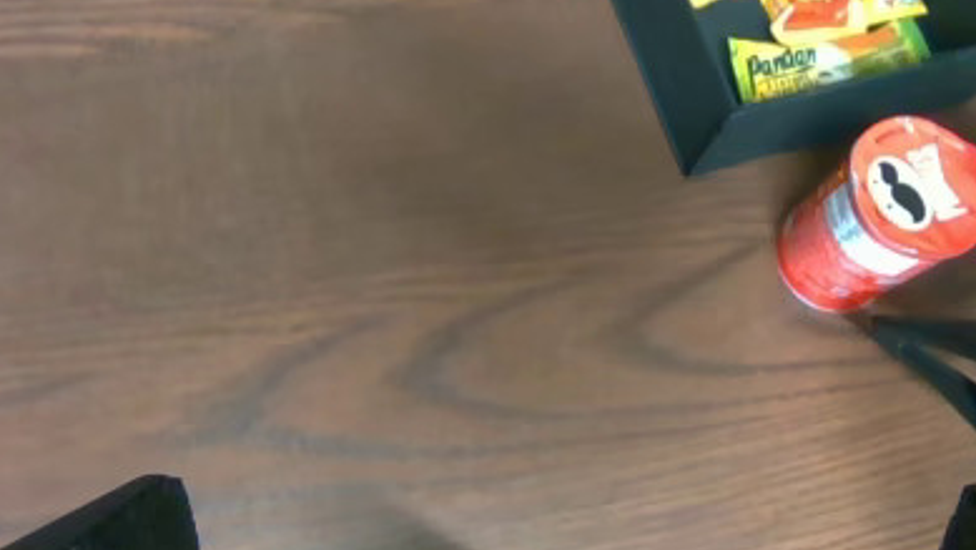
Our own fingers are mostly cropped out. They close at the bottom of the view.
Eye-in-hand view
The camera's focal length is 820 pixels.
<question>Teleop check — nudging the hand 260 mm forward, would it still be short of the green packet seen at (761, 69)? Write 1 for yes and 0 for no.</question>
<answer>1</answer>
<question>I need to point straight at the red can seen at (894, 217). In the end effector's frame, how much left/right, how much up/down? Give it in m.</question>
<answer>right by 0.15 m, then down by 0.08 m</answer>
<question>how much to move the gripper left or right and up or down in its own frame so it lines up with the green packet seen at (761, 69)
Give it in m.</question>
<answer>right by 0.12 m, then down by 0.05 m</answer>
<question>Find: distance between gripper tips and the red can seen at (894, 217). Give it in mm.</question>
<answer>315 mm</answer>
